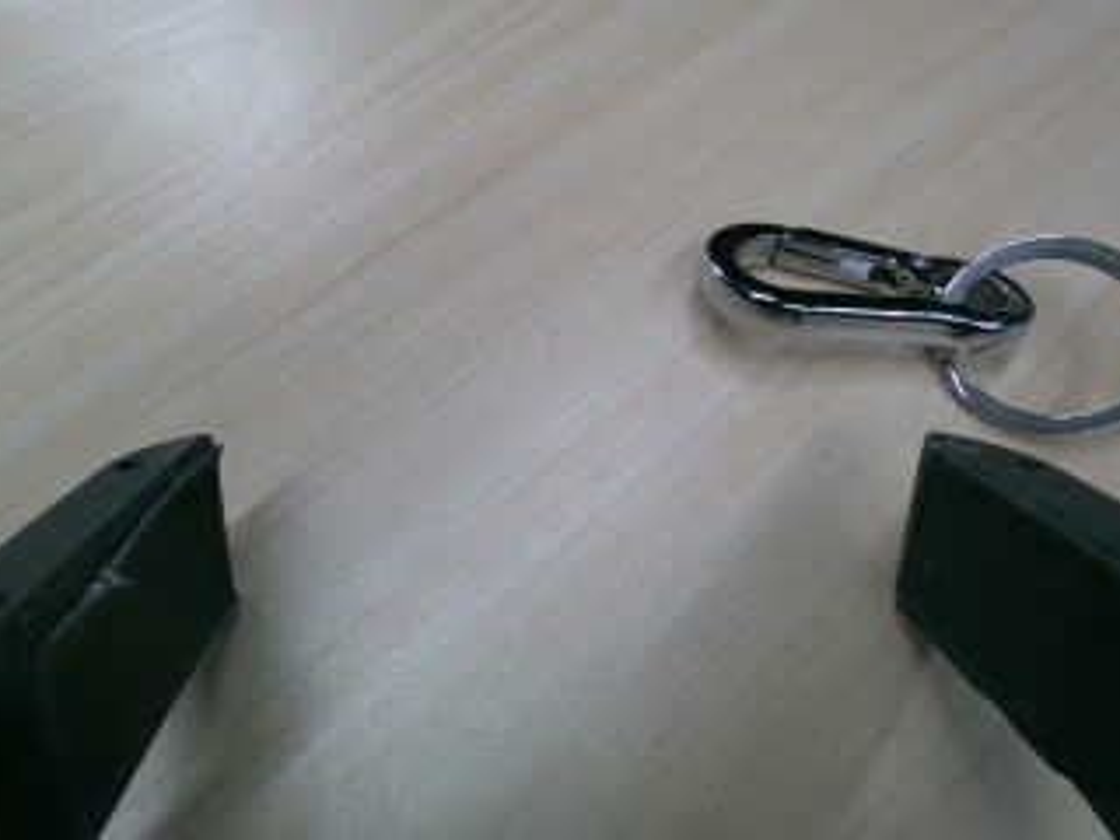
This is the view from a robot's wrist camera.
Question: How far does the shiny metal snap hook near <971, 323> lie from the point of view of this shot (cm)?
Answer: 10.9 cm

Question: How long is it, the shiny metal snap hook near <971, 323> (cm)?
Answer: 4.6 cm

